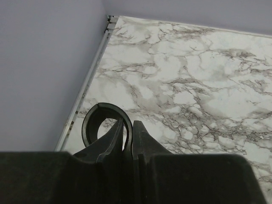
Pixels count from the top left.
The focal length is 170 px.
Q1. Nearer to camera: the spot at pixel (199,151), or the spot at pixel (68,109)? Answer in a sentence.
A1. In the comparison between the spot at pixel (199,151) and the spot at pixel (68,109), the closer to the camera is the spot at pixel (199,151).

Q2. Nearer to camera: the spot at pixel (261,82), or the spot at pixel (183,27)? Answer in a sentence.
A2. In the comparison between the spot at pixel (261,82) and the spot at pixel (183,27), the closer to the camera is the spot at pixel (261,82).

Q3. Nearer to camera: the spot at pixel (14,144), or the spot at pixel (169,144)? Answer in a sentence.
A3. In the comparison between the spot at pixel (14,144) and the spot at pixel (169,144), the closer to the camera is the spot at pixel (14,144).

